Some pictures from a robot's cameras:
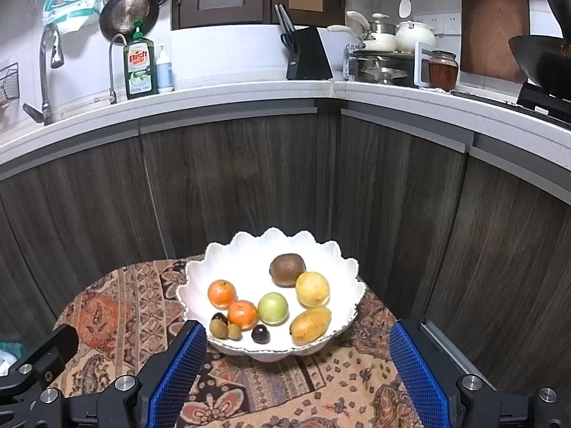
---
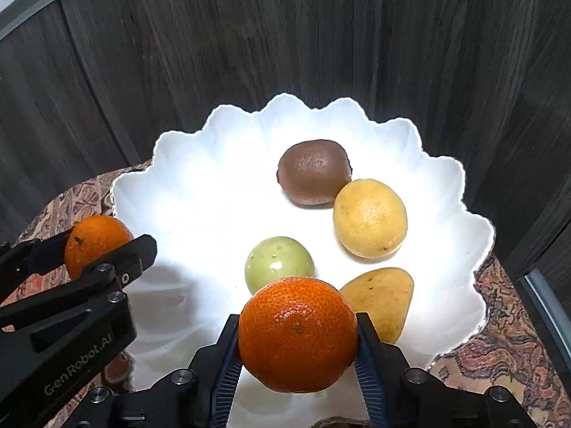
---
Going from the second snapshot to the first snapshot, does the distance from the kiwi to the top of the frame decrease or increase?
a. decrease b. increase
b
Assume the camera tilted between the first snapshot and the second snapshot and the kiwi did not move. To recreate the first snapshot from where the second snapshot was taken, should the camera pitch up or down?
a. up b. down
a
